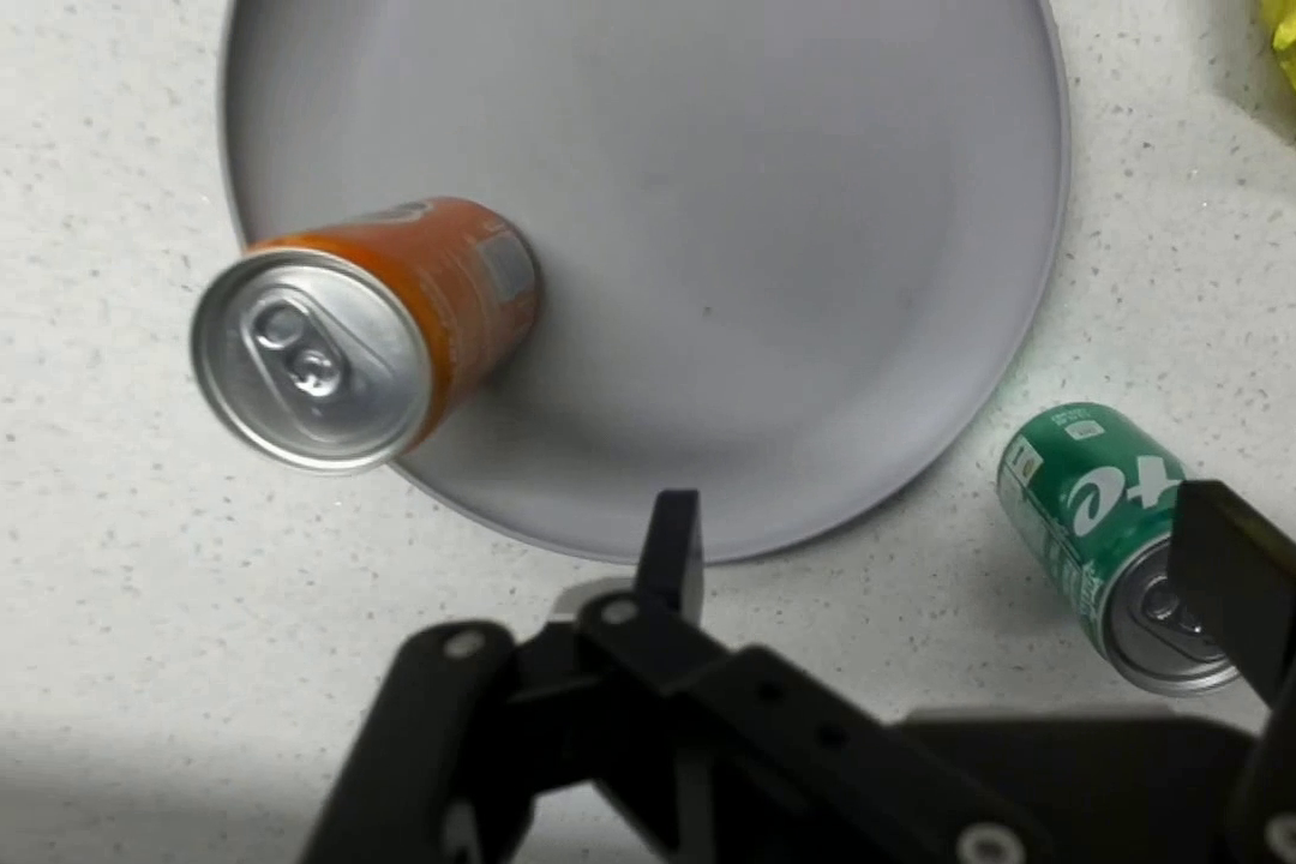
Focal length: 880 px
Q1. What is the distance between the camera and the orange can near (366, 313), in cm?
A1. 19.9

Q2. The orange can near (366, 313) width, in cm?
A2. 5.6

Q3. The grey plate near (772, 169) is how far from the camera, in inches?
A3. 11.4

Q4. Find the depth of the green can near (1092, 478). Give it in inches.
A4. 10.6

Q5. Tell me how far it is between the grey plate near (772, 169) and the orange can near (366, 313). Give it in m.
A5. 0.143

